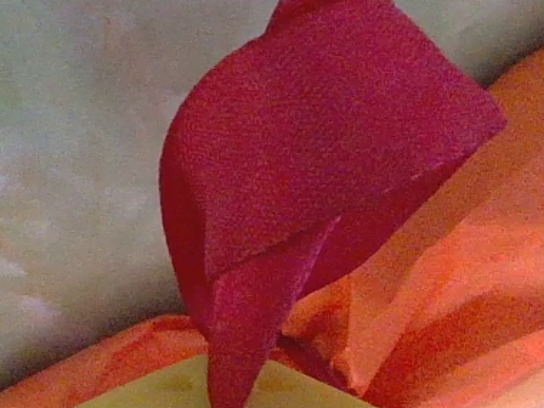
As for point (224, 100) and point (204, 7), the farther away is point (204, 7).
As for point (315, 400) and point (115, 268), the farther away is point (115, 268).
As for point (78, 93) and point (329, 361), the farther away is point (329, 361).
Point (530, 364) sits 14.3cm from the camera.
